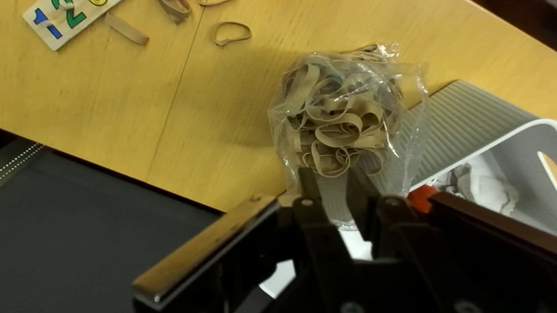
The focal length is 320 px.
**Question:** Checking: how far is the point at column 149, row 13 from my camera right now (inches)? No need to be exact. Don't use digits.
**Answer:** Sixteen inches.

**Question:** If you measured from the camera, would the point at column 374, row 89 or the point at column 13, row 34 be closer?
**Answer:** The point at column 374, row 89.

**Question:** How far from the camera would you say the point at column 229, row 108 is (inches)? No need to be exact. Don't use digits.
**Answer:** Nineteen inches.

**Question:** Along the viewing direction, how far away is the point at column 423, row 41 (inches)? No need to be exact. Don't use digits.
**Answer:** Seventeen inches.

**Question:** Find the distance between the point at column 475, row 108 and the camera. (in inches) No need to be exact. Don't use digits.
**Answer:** Fifteen inches.

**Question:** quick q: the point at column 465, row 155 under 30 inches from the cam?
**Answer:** Yes.

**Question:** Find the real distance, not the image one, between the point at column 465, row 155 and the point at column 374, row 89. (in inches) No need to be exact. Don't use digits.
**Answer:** Five inches.

